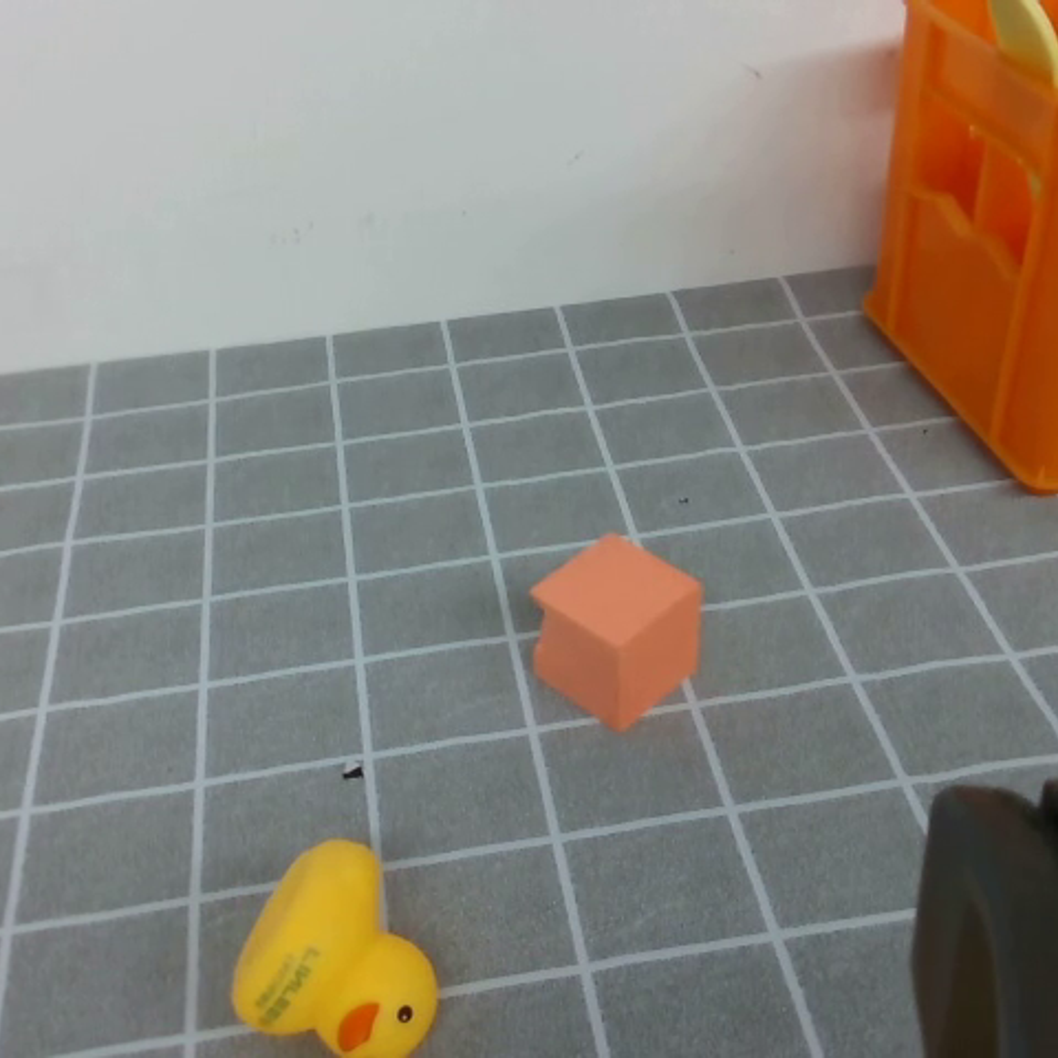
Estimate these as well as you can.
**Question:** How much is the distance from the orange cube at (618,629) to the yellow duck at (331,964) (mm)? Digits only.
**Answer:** 124

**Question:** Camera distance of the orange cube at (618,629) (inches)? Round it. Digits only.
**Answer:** 15

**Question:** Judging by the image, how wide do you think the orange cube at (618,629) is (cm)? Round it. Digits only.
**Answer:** 5

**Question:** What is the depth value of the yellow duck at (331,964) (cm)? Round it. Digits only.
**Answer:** 31

